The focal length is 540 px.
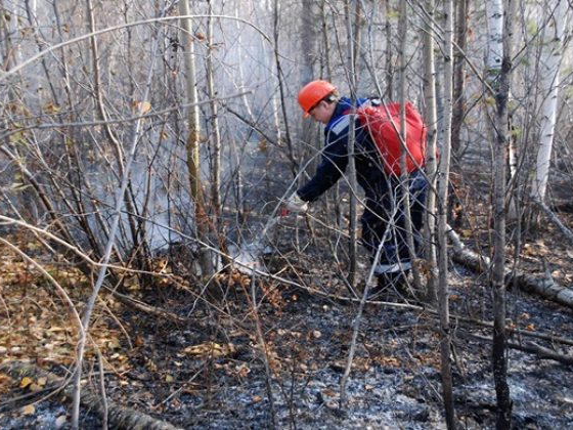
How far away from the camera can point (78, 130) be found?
411 cm

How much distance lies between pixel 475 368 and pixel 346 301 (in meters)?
1.13

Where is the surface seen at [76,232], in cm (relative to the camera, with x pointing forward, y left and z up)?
(473, 186, -16)

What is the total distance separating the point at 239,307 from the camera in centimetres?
374

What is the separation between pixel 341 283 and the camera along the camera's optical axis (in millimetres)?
3997

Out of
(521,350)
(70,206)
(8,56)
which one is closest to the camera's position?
(8,56)

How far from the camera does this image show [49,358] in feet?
10.3

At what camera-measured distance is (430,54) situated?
283cm

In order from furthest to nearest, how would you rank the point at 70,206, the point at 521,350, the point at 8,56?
the point at 70,206, the point at 521,350, the point at 8,56

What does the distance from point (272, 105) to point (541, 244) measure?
7.82 m

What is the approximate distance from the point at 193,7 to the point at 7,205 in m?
2.27

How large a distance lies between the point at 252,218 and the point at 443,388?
4.18 metres

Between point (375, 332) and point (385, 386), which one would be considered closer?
point (385, 386)

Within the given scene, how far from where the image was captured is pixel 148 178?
3.55 metres

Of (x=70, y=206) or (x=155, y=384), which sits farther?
(x=70, y=206)

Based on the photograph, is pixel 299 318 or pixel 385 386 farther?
pixel 299 318

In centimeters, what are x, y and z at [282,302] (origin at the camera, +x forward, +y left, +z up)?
(376, 3, -61)

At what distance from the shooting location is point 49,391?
2.74 m

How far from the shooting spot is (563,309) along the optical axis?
377 centimetres

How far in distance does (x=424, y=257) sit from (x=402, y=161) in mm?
1521

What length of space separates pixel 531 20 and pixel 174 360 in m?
3.00

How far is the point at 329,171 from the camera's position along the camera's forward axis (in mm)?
3711

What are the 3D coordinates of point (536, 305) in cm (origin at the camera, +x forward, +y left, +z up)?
(386, -178, -65)
